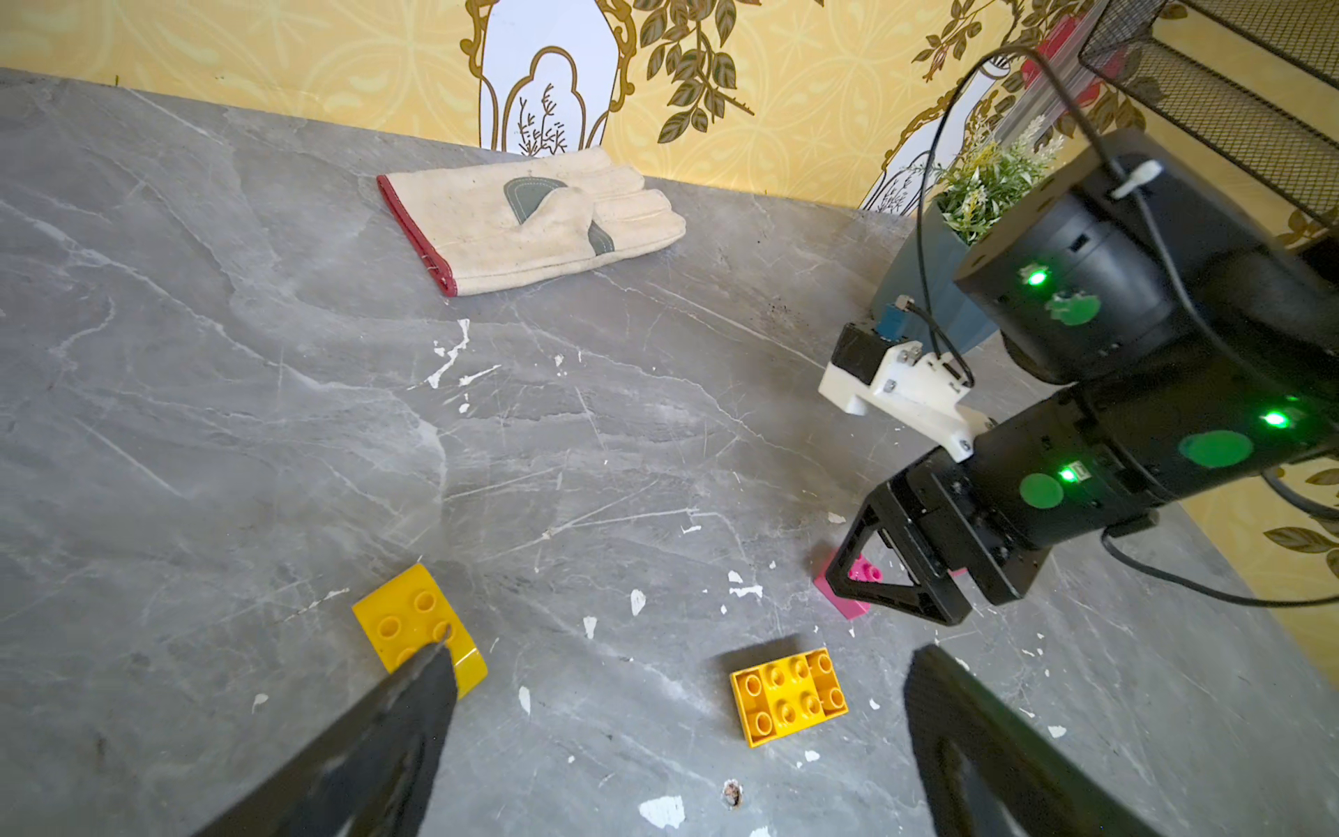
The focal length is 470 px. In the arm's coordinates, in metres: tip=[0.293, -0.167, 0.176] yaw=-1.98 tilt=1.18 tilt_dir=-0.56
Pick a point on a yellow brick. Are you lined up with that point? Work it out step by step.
Yellow brick: at (406, 617)
Going straight down, the gripper lands at: (551, 750)
Error right in the image ≈ -0.074 m
Error up in the image ≈ 0.043 m
Image right, in the arm's axes = (cos(yaw), sin(yaw)) = (cos(-1.98), sin(-1.98)) = (-0.398, -0.917)
Image up, in the arm's axes = (-sin(yaw), cos(yaw)) = (0.917, -0.398)
Move = error right * image right + error up * image up = -0.074 * (-0.398, -0.917) + 0.043 * (0.917, -0.398) = (0.069, 0.051) m
Target = tip + move = (0.293, -0.167) + (0.069, 0.051) = (0.362, -0.116) m
Length of the move = sqrt(0.069^2 + 0.051^2) = 0.086 m
Lined up (within 0.02 m)? 0.086 >= 0.02, so no
